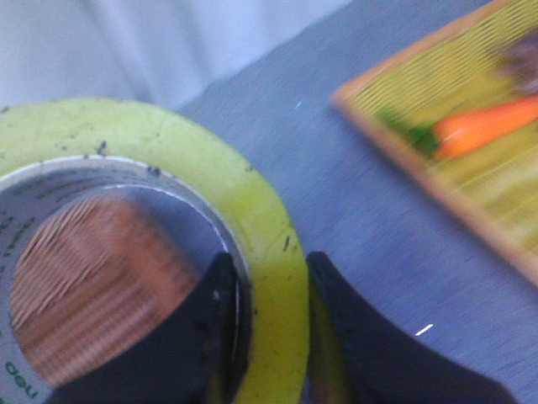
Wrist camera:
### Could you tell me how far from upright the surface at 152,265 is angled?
25°.

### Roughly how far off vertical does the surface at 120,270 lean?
88°.

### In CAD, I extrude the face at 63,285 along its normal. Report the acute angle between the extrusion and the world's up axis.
71°.

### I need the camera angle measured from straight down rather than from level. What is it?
27°.

